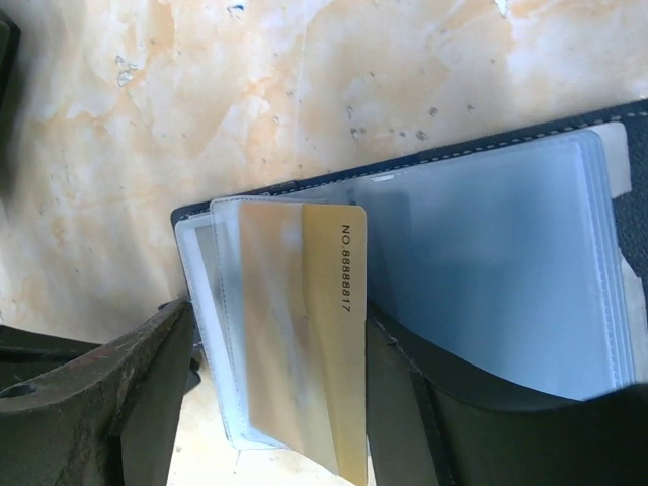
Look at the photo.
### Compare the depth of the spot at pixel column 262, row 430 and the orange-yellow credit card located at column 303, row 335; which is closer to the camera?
It looks like the orange-yellow credit card located at column 303, row 335 is nearer.

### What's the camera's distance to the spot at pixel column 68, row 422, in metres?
Around 0.059 metres.

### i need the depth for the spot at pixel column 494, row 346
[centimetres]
Close to 13.7 centimetres.

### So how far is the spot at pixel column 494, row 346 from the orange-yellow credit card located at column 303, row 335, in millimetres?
About 58 millimetres.

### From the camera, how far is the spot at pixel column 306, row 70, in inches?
It's roughly 5.7 inches from the lens.

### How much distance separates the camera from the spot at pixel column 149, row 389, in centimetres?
Estimated at 9.6 centimetres.

